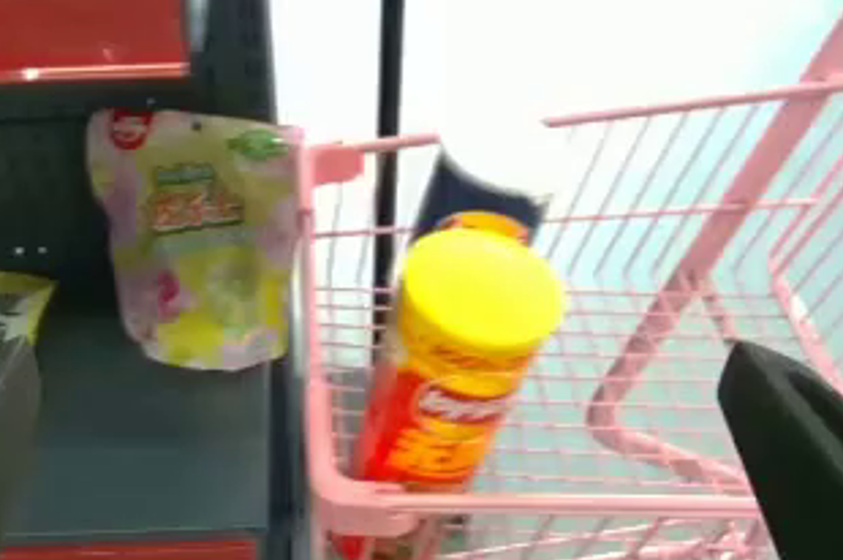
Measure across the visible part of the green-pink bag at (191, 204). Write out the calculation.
Physical size: about 20.1 cm
Endpoints: (191, 112), (191, 368)
Apparent size = 368 - 112 = 256 px
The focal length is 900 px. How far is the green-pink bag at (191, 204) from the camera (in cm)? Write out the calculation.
Depth = focal length * physical size / apparent size = 900 * 20.1 / 256 = 70.7 cm
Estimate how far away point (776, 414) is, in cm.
10.7
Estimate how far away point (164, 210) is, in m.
0.691
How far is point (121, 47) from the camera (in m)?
0.349
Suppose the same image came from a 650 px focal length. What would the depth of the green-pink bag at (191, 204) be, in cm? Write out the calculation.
Depth = focal length * physical size / apparent size = 650 * 20.1 / 256 = 51.0 cm
